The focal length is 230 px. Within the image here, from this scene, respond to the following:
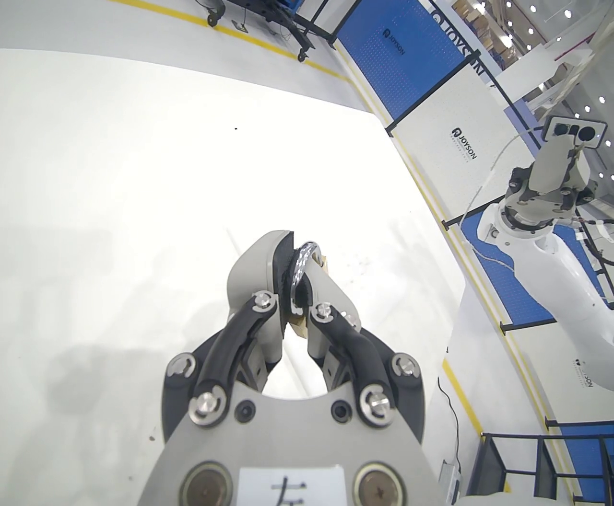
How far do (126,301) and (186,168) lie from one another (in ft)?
0.473

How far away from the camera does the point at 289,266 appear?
12.5 centimetres

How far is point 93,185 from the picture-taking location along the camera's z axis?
18.1 cm

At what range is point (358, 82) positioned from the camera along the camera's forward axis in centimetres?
289.9

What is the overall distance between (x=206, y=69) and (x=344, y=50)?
2444 mm

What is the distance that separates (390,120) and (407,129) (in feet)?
0.852

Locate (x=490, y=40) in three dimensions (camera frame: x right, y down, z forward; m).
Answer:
(2.653, -2.948, 2.810)

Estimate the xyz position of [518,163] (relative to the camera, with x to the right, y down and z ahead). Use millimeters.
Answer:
(2219, -903, 2167)

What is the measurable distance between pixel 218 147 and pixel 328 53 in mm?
3440

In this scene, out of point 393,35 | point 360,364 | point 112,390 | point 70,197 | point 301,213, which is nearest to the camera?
point 360,364

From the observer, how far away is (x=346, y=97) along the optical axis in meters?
2.539

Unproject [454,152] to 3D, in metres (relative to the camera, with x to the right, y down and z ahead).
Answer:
(1.768, -1.144, 2.519)

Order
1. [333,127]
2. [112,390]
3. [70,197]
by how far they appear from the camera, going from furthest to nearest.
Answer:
[333,127] → [70,197] → [112,390]

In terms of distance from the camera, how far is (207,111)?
0.930 feet

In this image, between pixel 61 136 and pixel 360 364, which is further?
pixel 61 136

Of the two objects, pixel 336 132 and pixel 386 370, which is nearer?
pixel 386 370

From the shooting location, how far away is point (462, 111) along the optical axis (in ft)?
7.653

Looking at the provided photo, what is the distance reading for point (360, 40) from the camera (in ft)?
8.844

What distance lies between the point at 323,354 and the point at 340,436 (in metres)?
0.035

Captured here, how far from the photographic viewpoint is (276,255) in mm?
115

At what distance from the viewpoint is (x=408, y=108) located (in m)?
2.680

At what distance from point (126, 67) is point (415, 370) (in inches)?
14.47

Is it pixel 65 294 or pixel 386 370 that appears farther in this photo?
pixel 65 294
